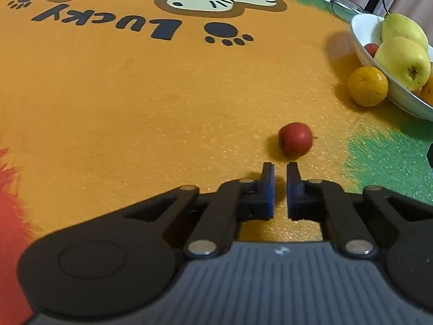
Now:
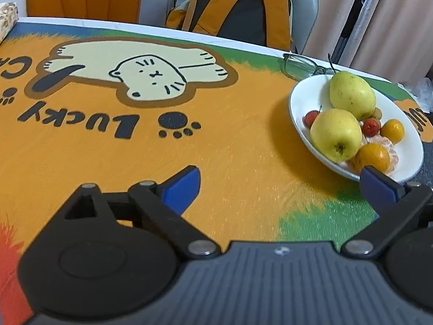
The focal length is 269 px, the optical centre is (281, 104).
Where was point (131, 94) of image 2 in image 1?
[172, 3]
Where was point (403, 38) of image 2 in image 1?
[424, 22]
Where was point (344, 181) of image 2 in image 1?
[405, 116]
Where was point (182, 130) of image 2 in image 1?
[232, 39]
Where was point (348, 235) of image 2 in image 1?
[415, 168]
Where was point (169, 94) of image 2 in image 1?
[215, 8]
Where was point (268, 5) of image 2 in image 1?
out of view
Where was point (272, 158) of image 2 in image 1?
[332, 80]
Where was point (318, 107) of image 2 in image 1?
[373, 42]
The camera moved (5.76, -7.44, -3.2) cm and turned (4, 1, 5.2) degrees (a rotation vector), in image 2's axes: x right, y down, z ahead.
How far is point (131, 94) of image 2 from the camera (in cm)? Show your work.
Match in image 1: (172, 3)
Lens distortion: too large to triangulate
Depth by eye ≈ 32.2 cm
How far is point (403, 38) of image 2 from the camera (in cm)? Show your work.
Match in image 1: (424, 22)
Lens distortion: too large to triangulate
Depth by eye ≈ 169.1 cm
